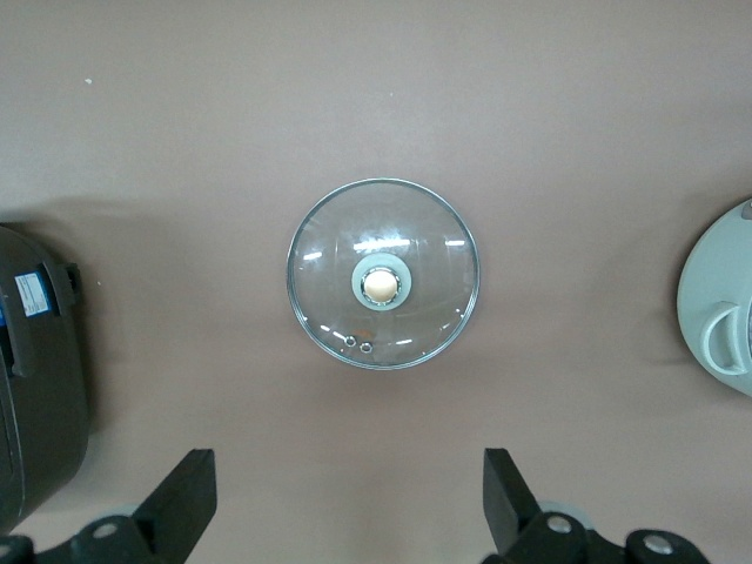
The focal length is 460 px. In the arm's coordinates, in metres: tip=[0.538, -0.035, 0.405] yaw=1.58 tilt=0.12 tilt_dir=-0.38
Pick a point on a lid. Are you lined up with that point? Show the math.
Lid: at (384, 270)
Going straight down, the gripper lands at: (385, 278)
Error right in the picture ≈ -0.001 m
Error up in the picture ≈ 0.007 m
Picture right, in the arm's axes = (cos(yaw), sin(yaw)) = (cos(1.58), sin(1.58)) = (-0.009, 1.000)
Picture up, in the arm's axes = (-sin(yaw), cos(yaw)) = (-1.000, -0.009)
Move = error right * picture right + error up * picture up = -0.001 * (-0.009, 1.000) + 0.007 * (-1.000, -0.009) = (-0.007, -0.001) m
Goal = tip + move = (0.538, -0.035) + (-0.007, -0.001) = (0.531, -0.036) m
Distance to move = sqrt((-0.007)^2 + (-0.001)^2) = 0.007 m
Lined up (within 0.02 m)? 0.007 < 0.02, so yes
